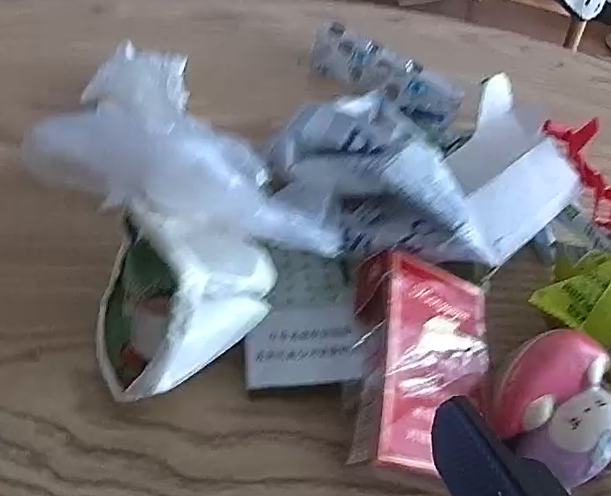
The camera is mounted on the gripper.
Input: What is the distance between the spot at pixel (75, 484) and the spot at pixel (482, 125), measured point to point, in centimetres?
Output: The Euclidean distance from the spot at pixel (75, 484) to the spot at pixel (482, 125) measures 26.5 centimetres.
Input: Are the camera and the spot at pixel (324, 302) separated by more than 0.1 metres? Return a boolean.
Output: True
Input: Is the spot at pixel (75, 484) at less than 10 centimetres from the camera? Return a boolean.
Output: False
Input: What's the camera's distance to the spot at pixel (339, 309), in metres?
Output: Measured from the camera, the spot at pixel (339, 309) is 0.232 metres away.
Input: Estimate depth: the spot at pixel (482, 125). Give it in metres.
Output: In camera coordinates, the spot at pixel (482, 125) has a depth of 0.288 metres.
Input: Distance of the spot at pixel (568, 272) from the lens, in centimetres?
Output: The camera sees the spot at pixel (568, 272) at a depth of 25.5 centimetres.
